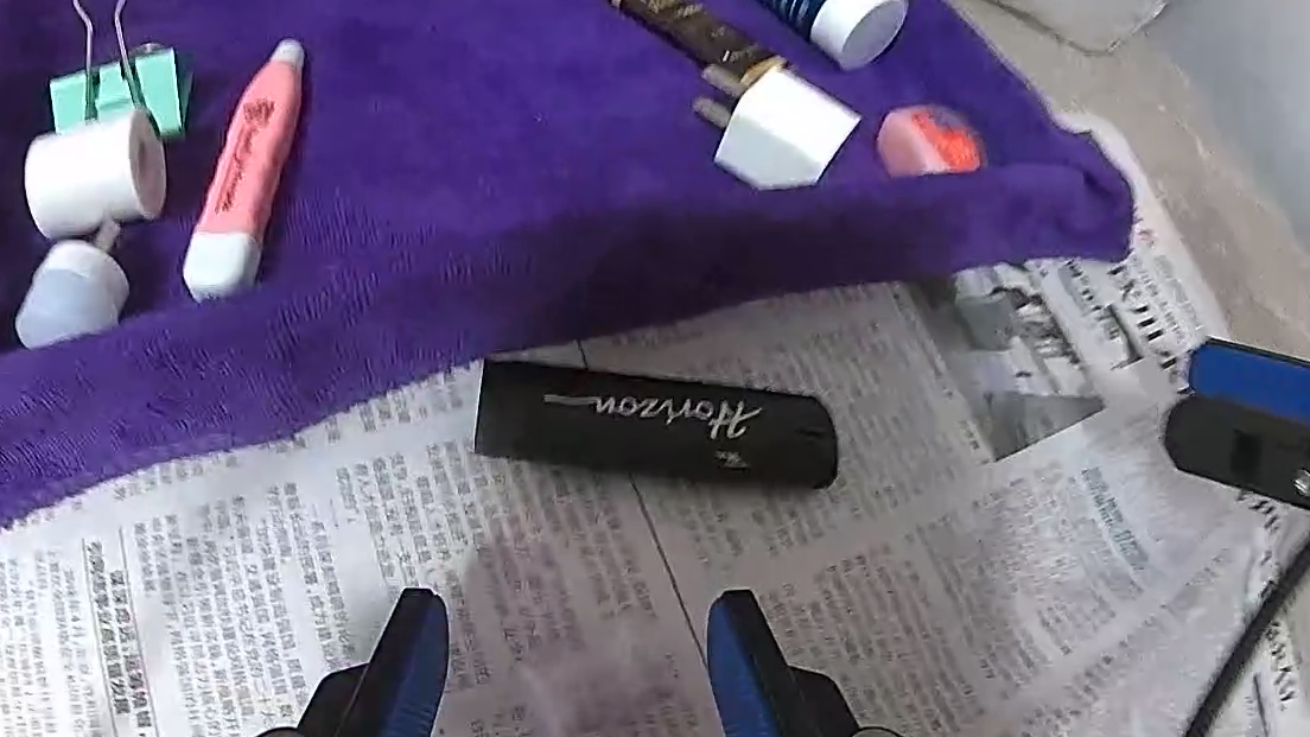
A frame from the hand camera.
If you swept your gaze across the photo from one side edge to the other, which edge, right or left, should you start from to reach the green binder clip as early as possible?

Left.

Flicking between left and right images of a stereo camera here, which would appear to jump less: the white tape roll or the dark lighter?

The dark lighter.

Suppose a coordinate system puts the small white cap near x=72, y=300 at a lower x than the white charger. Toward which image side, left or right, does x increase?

Right.

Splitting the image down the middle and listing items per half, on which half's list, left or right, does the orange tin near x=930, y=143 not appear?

Left.

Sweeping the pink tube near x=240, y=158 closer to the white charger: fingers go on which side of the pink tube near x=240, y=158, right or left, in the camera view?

Left.

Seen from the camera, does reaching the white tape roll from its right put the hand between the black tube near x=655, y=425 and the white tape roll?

Yes.

